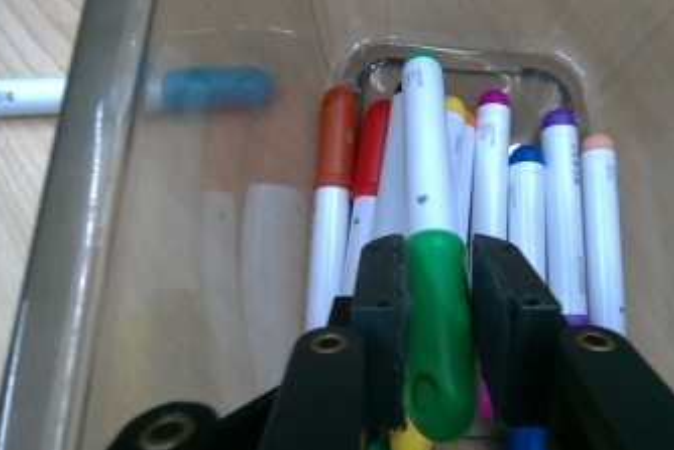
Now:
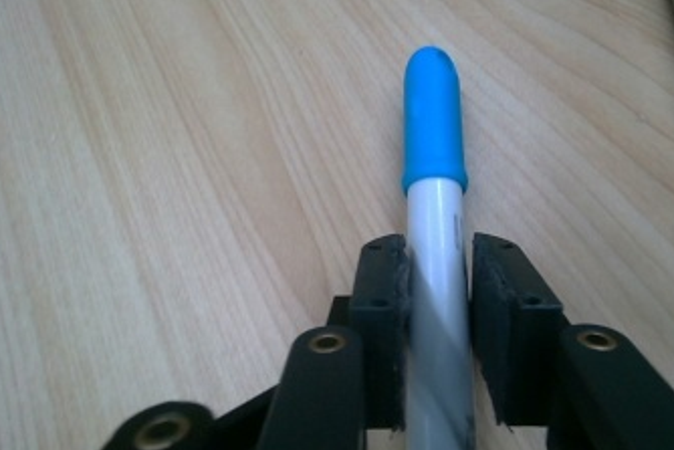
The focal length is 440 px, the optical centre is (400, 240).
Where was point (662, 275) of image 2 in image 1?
out of view
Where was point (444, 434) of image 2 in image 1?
moved
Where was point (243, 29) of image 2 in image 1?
out of view
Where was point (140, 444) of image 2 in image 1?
on the gripper
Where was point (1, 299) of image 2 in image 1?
out of view
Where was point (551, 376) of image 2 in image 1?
on the gripper
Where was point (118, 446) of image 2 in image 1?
on the gripper
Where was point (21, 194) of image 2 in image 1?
out of view
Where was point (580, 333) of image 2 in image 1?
on the gripper
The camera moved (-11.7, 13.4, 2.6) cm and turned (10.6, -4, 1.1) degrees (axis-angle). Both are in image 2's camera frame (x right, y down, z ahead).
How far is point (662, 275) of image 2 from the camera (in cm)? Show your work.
Match in image 1: out of view, so can't triangulate
Depth ≈ 11.6 cm
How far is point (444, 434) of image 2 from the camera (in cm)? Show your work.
Match in image 1: it moved, so can't triangulate
Depth ≈ 7.6 cm
